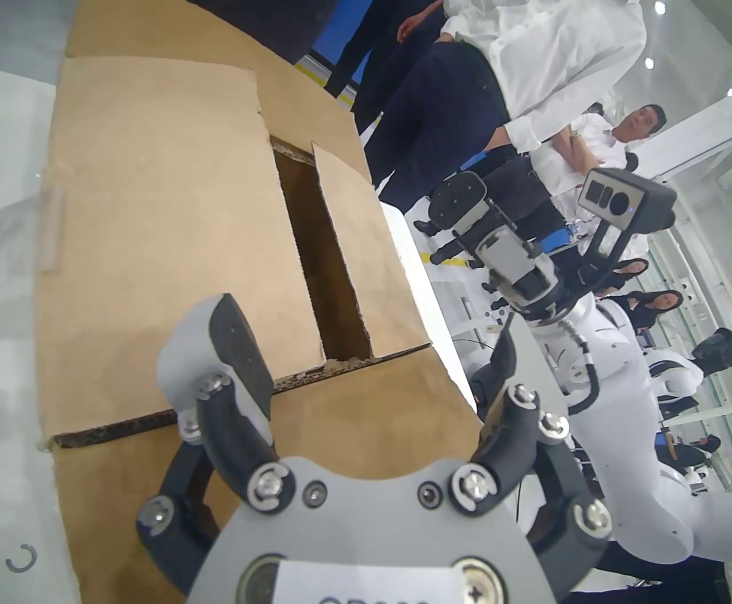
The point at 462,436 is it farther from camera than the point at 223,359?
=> Yes.
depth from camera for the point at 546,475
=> 7.1 cm.
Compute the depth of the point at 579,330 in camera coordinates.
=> 27.2 cm.
